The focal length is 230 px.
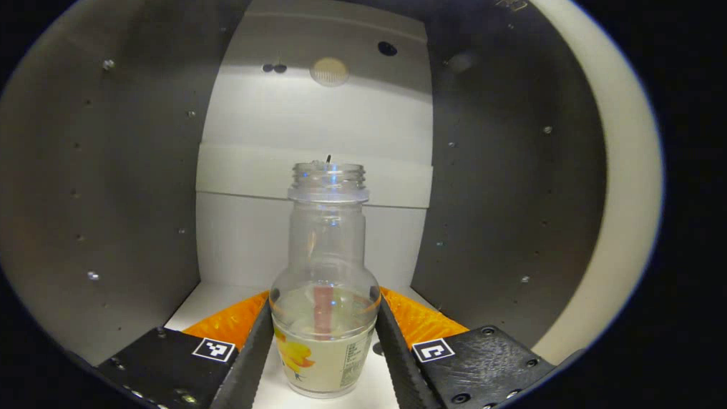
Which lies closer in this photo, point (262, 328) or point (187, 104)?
point (262, 328)

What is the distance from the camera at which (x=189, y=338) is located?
57mm

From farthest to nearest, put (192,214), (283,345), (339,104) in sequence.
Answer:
(339,104) → (192,214) → (283,345)

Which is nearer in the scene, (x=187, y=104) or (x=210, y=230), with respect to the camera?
(x=187, y=104)

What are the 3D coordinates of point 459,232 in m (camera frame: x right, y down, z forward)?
(0.122, 0.040, 0.270)

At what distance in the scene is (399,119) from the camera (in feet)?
1.014

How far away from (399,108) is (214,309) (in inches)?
15.92

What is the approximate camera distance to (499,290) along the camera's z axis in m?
0.193

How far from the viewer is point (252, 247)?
274 millimetres

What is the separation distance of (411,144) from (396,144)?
2.5 centimetres

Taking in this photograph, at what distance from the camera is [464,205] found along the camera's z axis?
0.873 feet

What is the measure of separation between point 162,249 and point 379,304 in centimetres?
21.3

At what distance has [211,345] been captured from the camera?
5.9cm

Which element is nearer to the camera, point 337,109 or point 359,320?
point 359,320

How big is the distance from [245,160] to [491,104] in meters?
0.310

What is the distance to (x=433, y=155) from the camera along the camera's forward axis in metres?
0.331

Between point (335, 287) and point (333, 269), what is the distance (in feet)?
0.033

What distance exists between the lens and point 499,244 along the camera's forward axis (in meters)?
0.206

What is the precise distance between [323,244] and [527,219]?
0.620 ft

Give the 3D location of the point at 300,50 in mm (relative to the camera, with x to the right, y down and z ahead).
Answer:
(-83, -256, 254)

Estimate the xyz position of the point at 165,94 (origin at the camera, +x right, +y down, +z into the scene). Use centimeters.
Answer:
(-17.2, -11.1, 12.2)

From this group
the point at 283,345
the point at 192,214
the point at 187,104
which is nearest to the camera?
the point at 283,345

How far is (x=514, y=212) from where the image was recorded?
0.629 ft
